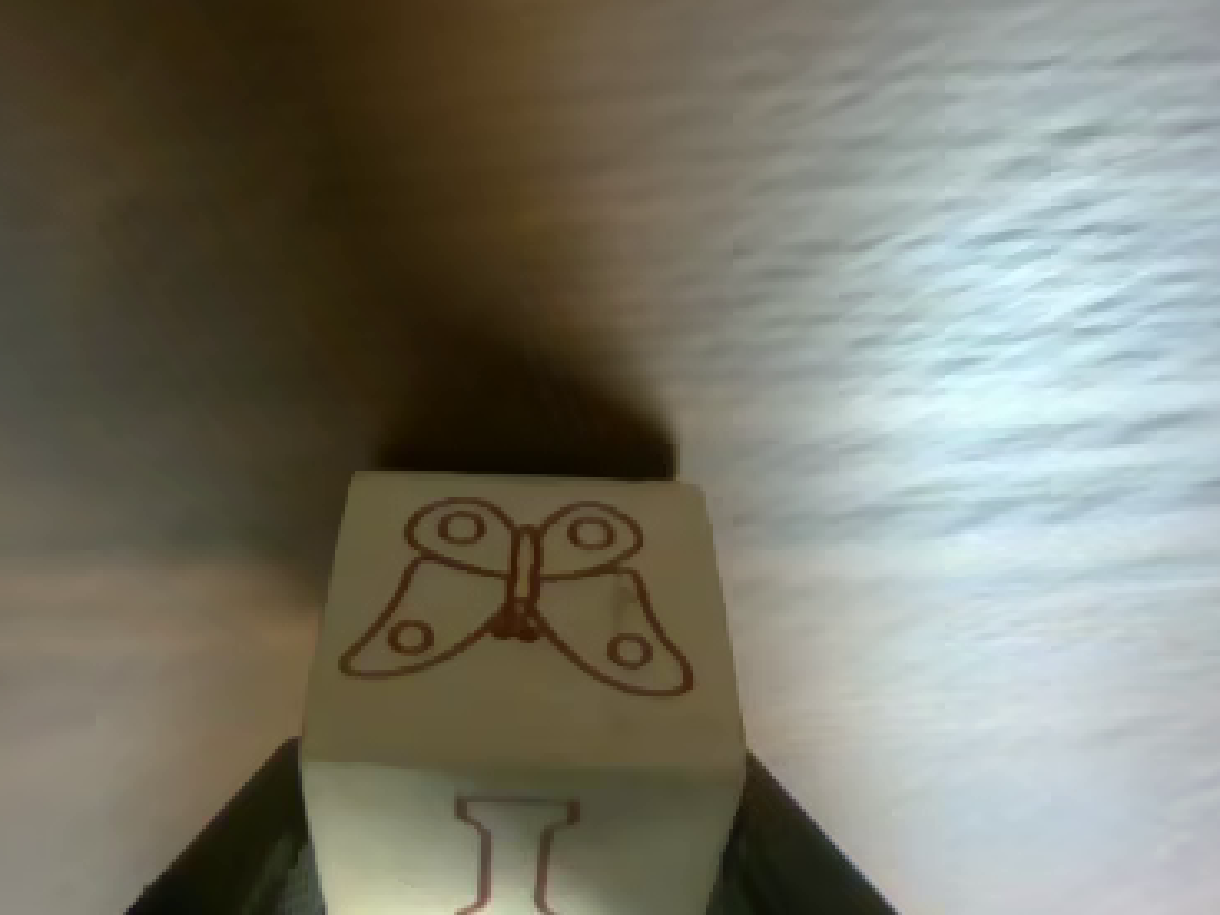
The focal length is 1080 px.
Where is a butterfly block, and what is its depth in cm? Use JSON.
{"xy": [525, 757], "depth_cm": 7.4}
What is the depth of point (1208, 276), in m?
0.09
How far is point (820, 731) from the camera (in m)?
0.13
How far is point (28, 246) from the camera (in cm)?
8.6
